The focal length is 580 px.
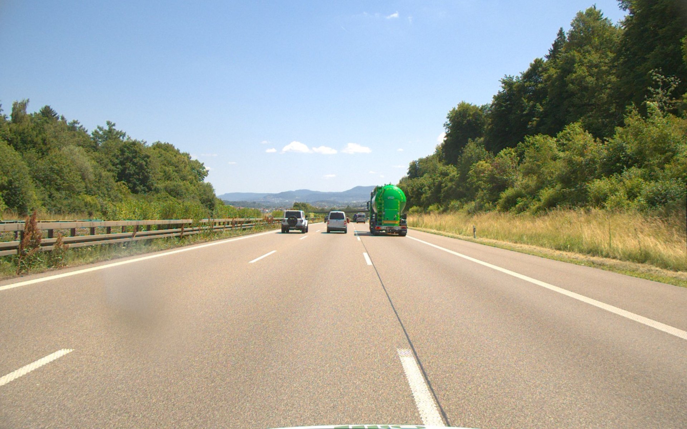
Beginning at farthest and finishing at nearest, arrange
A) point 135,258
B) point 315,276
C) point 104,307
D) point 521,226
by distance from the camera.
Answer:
point 521,226 > point 135,258 > point 315,276 > point 104,307

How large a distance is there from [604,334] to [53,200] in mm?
79906

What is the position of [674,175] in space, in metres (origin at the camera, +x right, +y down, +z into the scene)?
(15.03, -1.56, 26.70)

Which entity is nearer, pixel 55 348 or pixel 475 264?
pixel 55 348

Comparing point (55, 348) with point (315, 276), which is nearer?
point (55, 348)

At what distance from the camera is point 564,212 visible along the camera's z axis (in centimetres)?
3336

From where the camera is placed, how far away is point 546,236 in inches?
1188

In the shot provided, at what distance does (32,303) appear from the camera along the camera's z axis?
9.37 meters

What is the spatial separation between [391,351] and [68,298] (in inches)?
249

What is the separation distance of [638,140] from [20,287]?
3193 centimetres

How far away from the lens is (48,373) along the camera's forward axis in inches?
212

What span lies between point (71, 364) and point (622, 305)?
28.0 feet

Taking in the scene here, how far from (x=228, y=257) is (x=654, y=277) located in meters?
12.7

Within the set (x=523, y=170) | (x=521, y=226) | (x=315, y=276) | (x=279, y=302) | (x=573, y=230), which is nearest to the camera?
(x=279, y=302)

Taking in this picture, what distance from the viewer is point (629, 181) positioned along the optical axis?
95.4 ft

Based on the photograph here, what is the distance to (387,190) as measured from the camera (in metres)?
44.0

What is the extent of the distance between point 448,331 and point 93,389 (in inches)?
169

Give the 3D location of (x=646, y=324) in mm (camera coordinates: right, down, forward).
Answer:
(4176, 1526, 8113)

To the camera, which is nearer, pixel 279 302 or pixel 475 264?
pixel 279 302

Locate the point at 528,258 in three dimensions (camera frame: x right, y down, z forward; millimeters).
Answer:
(6457, 1620, 20795)

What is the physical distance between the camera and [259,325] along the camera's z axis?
7.75 m

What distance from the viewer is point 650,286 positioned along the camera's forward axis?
12.7m

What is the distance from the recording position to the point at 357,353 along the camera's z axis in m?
6.27
